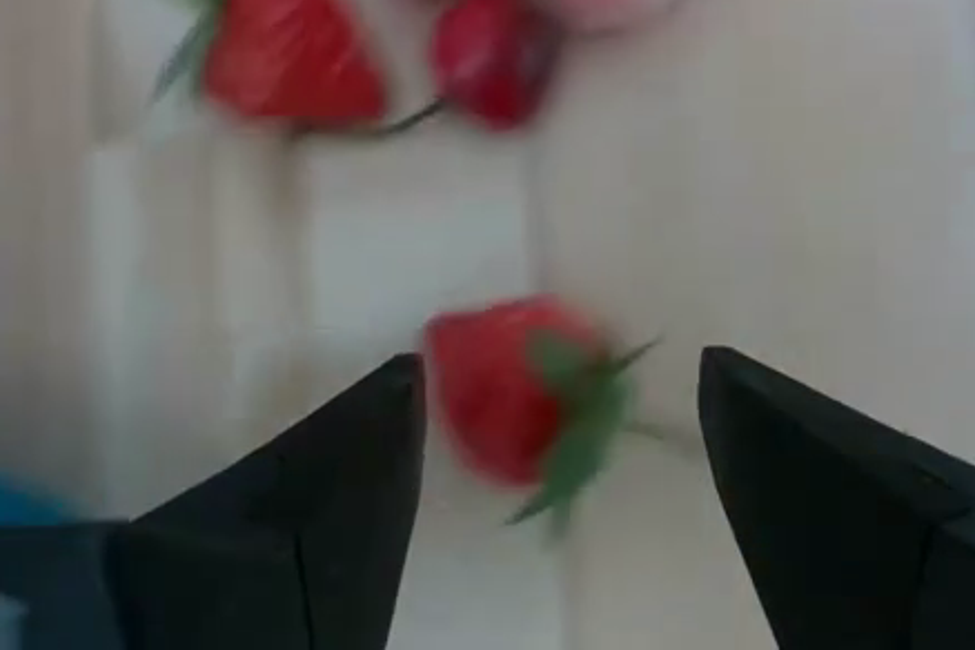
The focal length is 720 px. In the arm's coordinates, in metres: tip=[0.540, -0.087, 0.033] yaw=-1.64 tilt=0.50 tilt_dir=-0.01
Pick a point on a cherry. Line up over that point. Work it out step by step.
Cherry: at (497, 54)
Going straight down, the gripper lands at: (553, 379)
Gap right in the image ≈ -0.010 m
Gap up in the image ≈ 0.057 m
Image right, in the arm's axes = (cos(yaw), sin(yaw)) = (cos(-1.64), sin(-1.64)) = (-0.069, -0.998)
Image up, in the arm's axes = (-sin(yaw), cos(yaw)) = (0.998, -0.069)
Move = gap right · image right + gap up · image up = -0.010 · (-0.069, -0.998) + 0.057 · (0.998, -0.069) = (0.058, 0.006) m
New position = tip + move = (0.540, -0.087) + (0.058, 0.006) = (0.598, -0.081) m
Distance to move = √(0.058² + 0.006²) = 0.058 m
Lined up before the move (within 0.02 m)? 0.058 ≥ 0.02, so no
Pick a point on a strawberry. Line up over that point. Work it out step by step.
Strawberry: at (519, 395)
Going straight down, the gripper lands at: (553, 379)
Gap right in the image ≈ -0.007 m
Gap up in the image ≈ -0.002 m
Image right, in the arm's axes = (cos(yaw), sin(yaw)) = (cos(-1.64), sin(-1.64)) = (-0.069, -0.998)
Image up, in the arm's axes = (-sin(yaw), cos(yaw)) = (0.998, -0.069)
Move = gap right · image right + gap up · image up = -0.007 · (-0.069, -0.998) + (-0.002) · (0.998, -0.069) = (-0.002, 0.007) m
New position = tip + move = (0.540, -0.087) + (-0.002, 0.007) = (0.538, -0.080) m
Distance to move = √((-0.002)² + 0.007²) = 0.007 m
Lined up before the move (within 0.02 m)? 0.007 < 0.02, so yes
